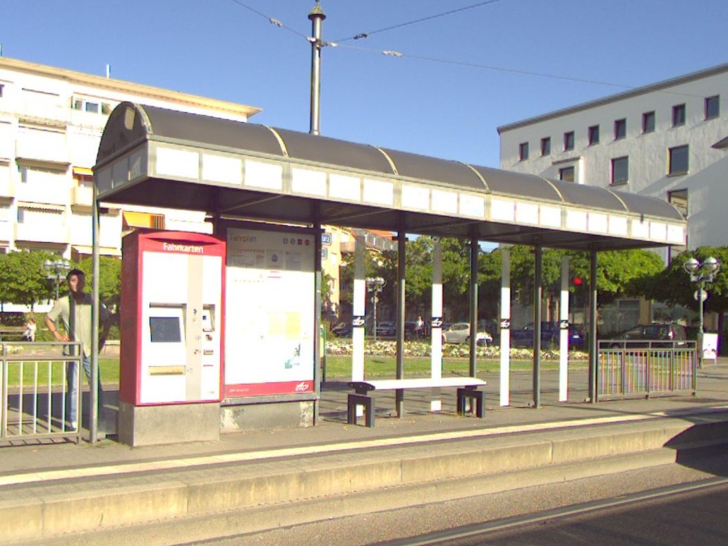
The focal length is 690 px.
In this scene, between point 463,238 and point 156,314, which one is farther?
point 463,238

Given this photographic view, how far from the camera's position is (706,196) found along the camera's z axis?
167 ft

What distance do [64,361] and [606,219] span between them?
6.74 m

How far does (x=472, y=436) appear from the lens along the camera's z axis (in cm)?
695

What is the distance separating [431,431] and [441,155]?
9.42 ft

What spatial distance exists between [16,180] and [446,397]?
144 ft

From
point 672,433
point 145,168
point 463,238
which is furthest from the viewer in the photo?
point 463,238

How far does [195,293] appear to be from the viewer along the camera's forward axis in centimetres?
646

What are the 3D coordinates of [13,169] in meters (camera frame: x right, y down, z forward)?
(-24.36, -7.03, 45.62)

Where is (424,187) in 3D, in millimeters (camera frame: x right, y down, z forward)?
(586, -832, 7333)

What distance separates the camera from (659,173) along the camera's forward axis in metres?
53.5

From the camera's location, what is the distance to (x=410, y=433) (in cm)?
696

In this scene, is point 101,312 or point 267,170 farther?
point 101,312

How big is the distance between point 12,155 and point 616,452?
4765cm

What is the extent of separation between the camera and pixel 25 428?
6684mm

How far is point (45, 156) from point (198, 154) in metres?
47.0

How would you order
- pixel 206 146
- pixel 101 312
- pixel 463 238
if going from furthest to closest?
pixel 463 238, pixel 101 312, pixel 206 146

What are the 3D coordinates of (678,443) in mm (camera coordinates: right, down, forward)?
(3493, 1862, 8414)

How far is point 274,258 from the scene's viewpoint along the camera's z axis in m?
7.56

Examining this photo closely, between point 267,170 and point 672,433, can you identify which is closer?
point 267,170

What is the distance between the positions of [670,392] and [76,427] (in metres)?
9.78

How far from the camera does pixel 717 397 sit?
11.5 meters

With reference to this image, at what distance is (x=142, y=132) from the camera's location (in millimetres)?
5309
